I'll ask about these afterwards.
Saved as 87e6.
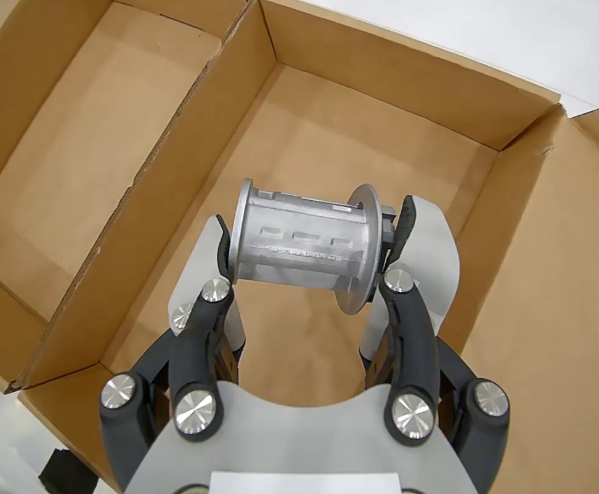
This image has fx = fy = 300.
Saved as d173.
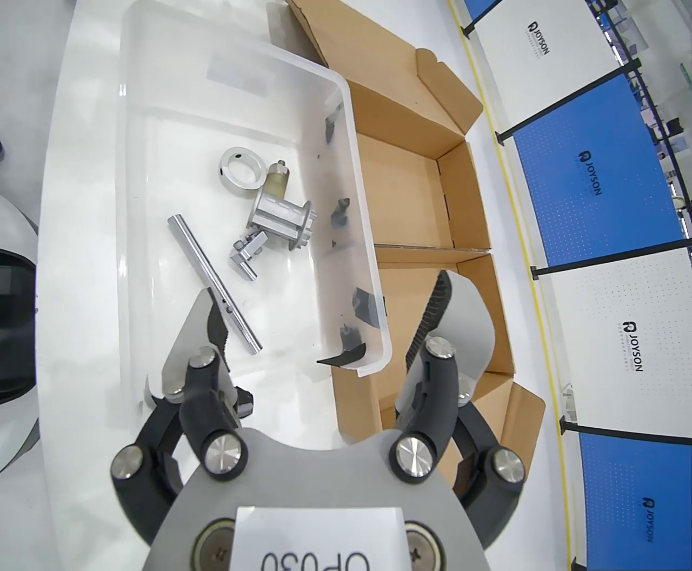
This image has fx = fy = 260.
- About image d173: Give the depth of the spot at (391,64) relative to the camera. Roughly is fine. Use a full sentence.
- The depth of the spot at (391,64) is 46 centimeters.
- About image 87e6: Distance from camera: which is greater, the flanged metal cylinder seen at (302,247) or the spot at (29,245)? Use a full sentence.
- Looking at the flanged metal cylinder seen at (302,247) and the spot at (29,245), the one further back is the spot at (29,245).
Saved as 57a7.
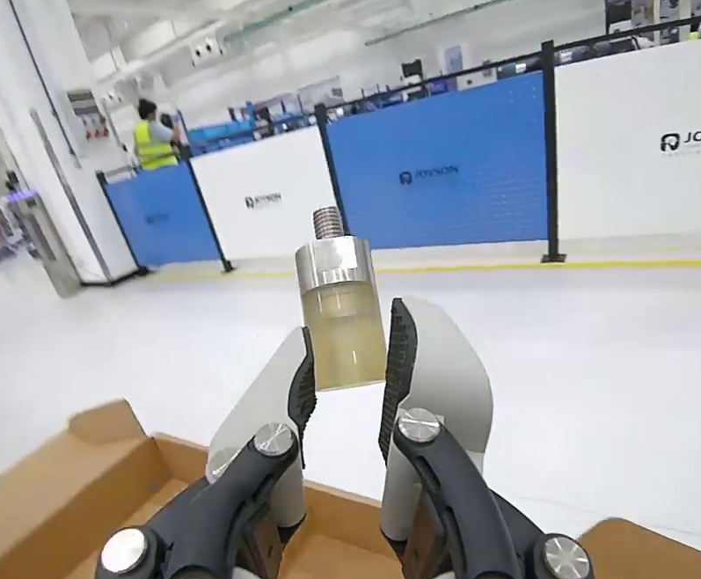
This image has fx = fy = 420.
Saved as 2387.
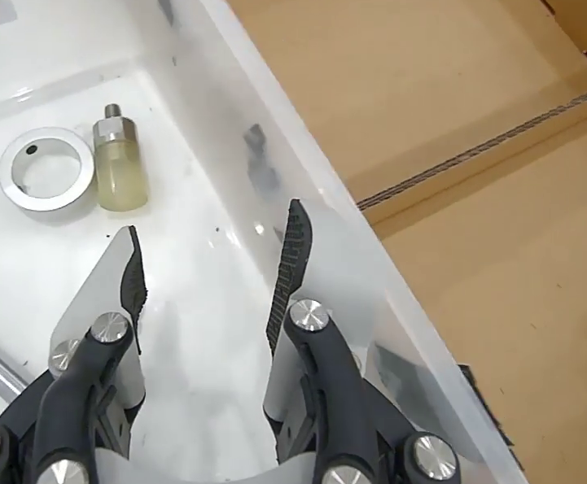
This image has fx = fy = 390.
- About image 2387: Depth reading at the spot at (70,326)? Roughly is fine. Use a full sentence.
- The camera depth at the spot at (70,326) is 8 centimeters.
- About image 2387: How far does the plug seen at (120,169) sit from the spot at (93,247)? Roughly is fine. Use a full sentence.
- The straight-line distance between the spot at (93,247) and the plug seen at (120,169) is 4 centimeters.
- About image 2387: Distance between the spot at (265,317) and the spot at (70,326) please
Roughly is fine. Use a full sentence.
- Measured point to point, the spot at (265,317) and the spot at (70,326) are 13 centimeters apart.
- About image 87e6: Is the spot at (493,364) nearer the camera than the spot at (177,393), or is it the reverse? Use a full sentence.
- For the spot at (493,364) versus the spot at (177,393), closer to the camera is the spot at (177,393).
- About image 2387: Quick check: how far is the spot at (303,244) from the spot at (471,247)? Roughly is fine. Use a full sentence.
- The straight-line distance between the spot at (303,244) and the spot at (471,247) is 18 centimeters.
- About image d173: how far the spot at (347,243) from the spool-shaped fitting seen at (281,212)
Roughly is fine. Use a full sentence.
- Taking depth into account, the spot at (347,243) and the spool-shaped fitting seen at (281,212) are 7 centimeters apart.
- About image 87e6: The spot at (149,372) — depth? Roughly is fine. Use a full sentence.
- The range from the camera to the spot at (149,372) is 9 centimeters.
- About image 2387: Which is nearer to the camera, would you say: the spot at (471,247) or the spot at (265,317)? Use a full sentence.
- Weighing the spot at (471,247) against the spot at (265,317) for camera distance, the nearer is the spot at (265,317).
